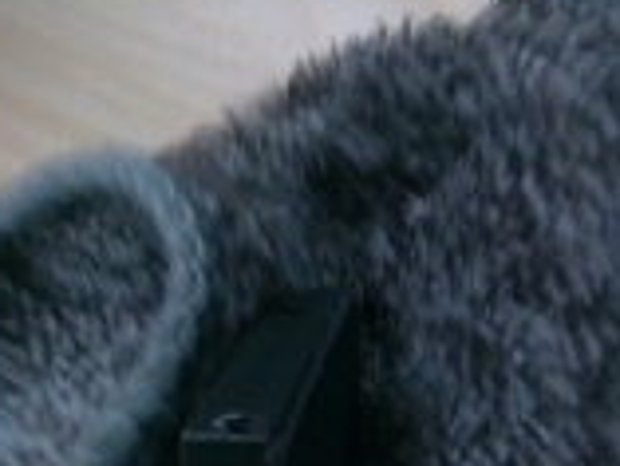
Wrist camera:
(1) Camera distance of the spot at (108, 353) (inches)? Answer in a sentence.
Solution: The spot at (108, 353) is at a depth of 3.5 inches.
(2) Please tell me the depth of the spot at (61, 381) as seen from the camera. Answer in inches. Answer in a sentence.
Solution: In camera coordinates, the spot at (61, 381) has a depth of 3.6 inches.
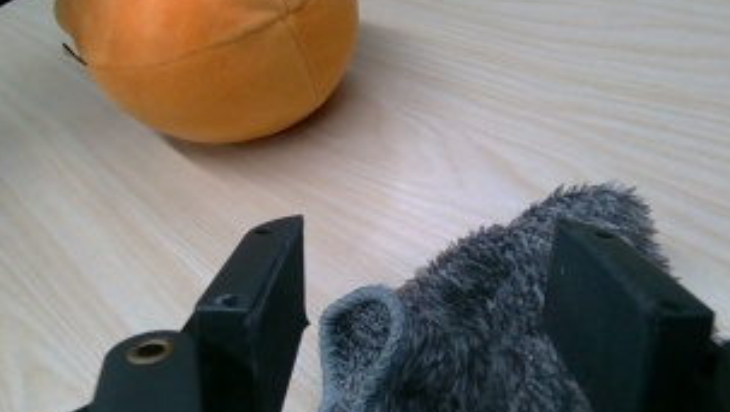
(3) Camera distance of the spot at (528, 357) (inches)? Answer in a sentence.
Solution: The spot at (528, 357) is at a depth of 4.6 inches.
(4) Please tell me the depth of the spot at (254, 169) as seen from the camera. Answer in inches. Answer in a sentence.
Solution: In camera coordinates, the spot at (254, 169) has a depth of 10.0 inches.
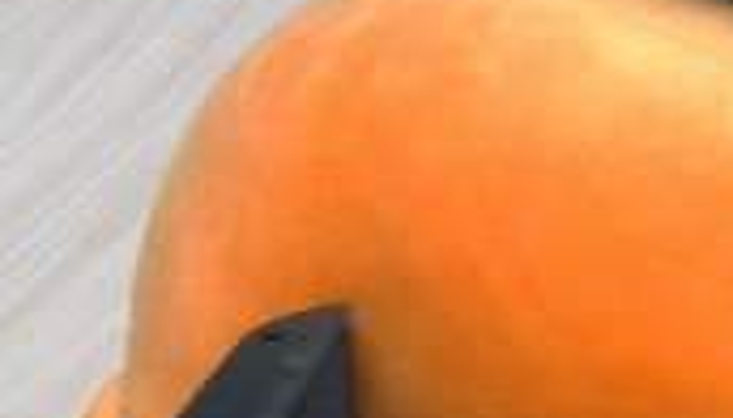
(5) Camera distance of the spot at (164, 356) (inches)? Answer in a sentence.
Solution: The spot at (164, 356) is at a depth of 4.0 inches.
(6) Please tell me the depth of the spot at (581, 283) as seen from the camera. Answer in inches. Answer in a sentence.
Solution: In camera coordinates, the spot at (581, 283) has a depth of 3.3 inches.
